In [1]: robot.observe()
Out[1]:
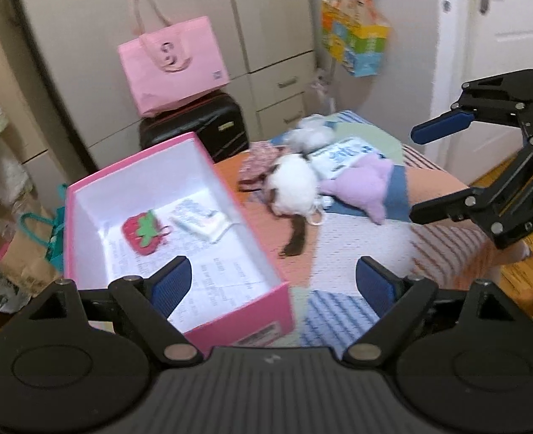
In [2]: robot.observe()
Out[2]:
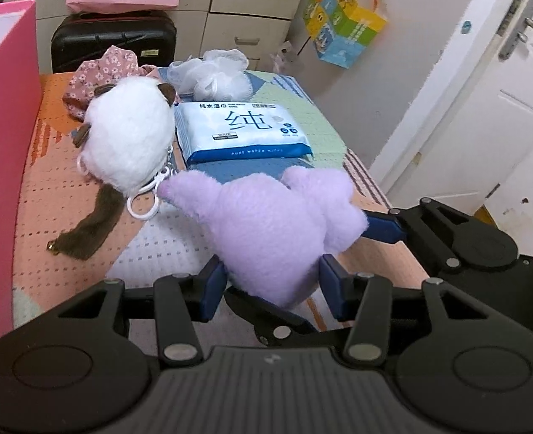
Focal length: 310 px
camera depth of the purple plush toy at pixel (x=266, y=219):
15.0 cm
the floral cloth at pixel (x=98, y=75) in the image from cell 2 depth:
21.4 cm
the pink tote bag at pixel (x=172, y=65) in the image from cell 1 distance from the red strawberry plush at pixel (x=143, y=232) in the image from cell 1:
71.3 cm
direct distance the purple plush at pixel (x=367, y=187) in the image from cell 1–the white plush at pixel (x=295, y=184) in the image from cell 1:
10.4 cm
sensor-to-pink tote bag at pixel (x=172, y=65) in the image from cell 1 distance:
89.9 cm
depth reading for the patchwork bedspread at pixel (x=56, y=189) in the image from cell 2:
20.6 cm
